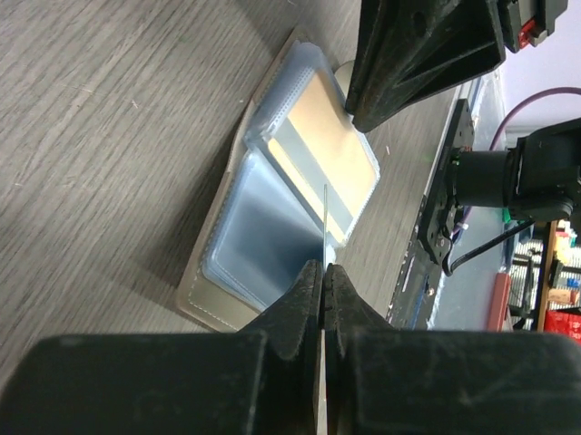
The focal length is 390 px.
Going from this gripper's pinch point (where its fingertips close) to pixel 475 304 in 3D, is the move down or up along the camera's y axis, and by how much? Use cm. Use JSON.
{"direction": "down", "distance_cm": 12.2}

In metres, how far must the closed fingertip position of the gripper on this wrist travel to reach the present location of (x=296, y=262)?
0.05

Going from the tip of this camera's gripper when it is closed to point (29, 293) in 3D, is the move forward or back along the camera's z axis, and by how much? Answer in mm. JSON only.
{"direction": "back", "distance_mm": 26}

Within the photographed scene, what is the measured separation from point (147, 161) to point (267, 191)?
0.169 feet

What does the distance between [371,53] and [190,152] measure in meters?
0.09

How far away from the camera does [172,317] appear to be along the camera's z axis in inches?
6.43

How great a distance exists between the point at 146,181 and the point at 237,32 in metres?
0.08

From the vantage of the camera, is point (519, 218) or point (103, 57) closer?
point (103, 57)

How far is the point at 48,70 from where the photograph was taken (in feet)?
0.40

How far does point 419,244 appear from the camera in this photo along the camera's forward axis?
0.39 meters

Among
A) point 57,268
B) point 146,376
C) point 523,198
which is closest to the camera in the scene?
point 146,376

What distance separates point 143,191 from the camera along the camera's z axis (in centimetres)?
14.9

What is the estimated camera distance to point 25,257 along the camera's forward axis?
122 millimetres

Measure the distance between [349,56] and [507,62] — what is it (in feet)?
1.68

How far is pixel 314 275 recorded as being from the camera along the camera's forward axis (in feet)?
0.40

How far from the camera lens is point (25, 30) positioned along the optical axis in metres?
0.12

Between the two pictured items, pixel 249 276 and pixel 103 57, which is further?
pixel 249 276

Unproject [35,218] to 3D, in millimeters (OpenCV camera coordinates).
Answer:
(-75, 0, 123)

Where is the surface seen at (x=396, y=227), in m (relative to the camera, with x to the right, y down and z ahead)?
(0.094, 0.008, 0.340)

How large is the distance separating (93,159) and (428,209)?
1.074ft

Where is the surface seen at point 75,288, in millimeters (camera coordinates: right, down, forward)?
(-69, 23, 133)

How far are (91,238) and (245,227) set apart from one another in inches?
2.19

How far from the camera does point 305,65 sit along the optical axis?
19.2 centimetres

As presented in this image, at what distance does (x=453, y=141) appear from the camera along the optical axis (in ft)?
1.40

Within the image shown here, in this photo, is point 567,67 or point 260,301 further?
point 567,67

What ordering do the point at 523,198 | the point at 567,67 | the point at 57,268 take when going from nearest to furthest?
1. the point at 57,268
2. the point at 523,198
3. the point at 567,67

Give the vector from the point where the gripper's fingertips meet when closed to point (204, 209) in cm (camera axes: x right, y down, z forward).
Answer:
(-4.8, -2.2, 2.4)
